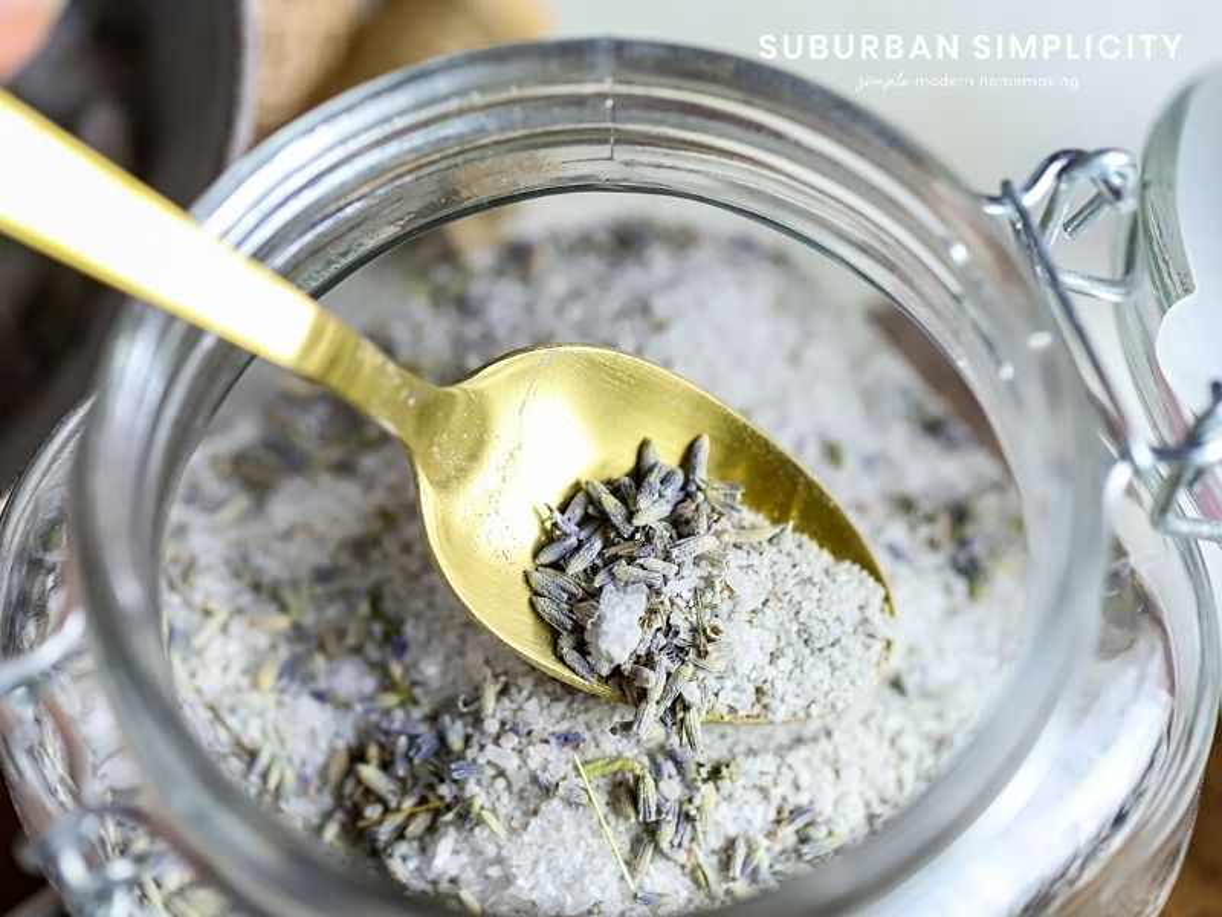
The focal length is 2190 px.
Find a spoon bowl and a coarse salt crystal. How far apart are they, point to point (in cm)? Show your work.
Spoon bowl: pixel (570, 445), depth ≈ 21.9 cm
Coarse salt crystal: pixel (616, 625), depth ≈ 20.7 cm
Difference across the image ≈ 1.8 cm
Depth difference = 21.9 - 20.7 = 1.2 cm
Total distance = √(difference across the image² + depth difference²) = √(1.8² + 1.2²) = 2.2 cm
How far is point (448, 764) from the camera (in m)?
0.214
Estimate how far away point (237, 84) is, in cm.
25.0
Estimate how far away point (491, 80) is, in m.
0.200
